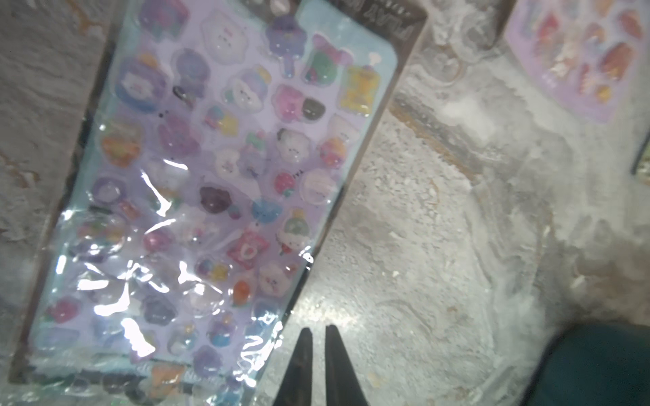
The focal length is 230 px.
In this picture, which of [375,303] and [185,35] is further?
[375,303]

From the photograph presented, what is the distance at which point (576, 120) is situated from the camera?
0.133m

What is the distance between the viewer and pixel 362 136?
0.335 feet

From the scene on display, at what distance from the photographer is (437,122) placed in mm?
110

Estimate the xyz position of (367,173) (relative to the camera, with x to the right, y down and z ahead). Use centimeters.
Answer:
(2.3, -1.5, 10.8)

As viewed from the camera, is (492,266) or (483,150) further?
(492,266)

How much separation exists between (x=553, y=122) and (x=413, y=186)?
9.3cm

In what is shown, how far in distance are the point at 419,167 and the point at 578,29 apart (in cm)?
10.8

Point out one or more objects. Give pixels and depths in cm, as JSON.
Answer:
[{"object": "lilac sheet", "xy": [211, 176], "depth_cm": 9.0}]

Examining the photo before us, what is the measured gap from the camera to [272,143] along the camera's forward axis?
0.306 ft

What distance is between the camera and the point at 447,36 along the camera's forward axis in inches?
4.01

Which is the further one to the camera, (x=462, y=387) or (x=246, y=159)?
(x=462, y=387)

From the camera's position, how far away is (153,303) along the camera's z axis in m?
0.096

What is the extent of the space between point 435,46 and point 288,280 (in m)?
0.121

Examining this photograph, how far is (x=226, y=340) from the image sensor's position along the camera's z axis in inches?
4.26

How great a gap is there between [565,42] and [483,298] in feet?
0.458

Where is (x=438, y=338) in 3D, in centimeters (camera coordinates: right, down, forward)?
(7.6, 7.8, 14.5)

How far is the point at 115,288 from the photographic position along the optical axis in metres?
0.091
